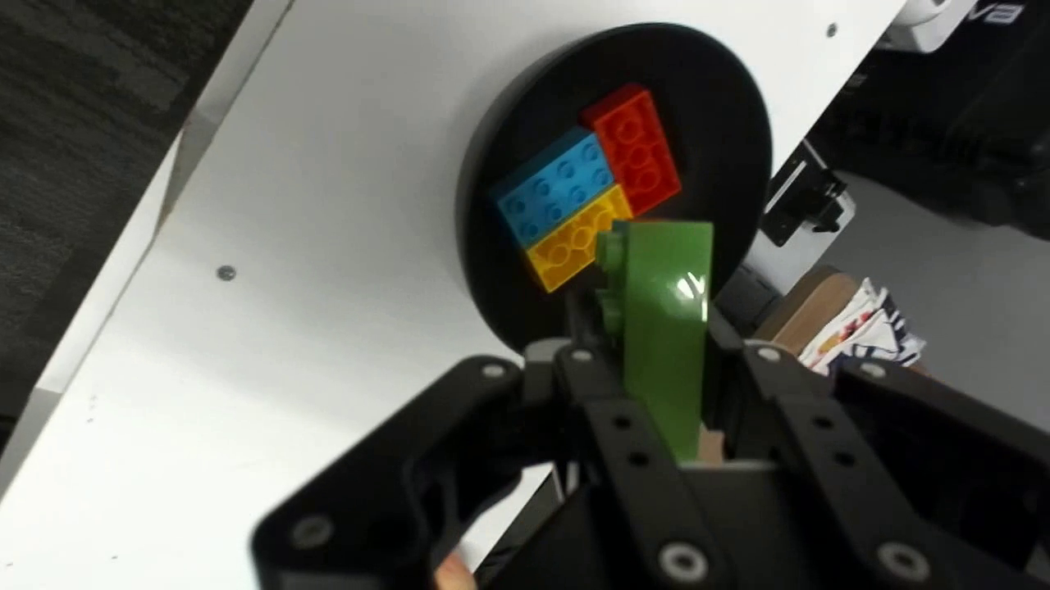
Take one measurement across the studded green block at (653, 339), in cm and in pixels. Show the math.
Real span ≈ 2.3 cm
Opposite edges: (612, 337), (705, 343)
Span in pixels = √((705 - 612)² + (343 - 337)²) = 93 px
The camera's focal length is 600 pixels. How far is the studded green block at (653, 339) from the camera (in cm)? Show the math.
Depth = focal length × real span / span in pixels = 600 × 2.3 / 93 = 14.8 cm
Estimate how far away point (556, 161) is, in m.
0.297
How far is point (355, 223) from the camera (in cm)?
30.7
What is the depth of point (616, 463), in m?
0.086
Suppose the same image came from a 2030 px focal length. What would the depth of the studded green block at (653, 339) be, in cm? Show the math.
Depth = focal length × real span / span in pixels = 2030 × 2.3 / 93 = 50.2 cm
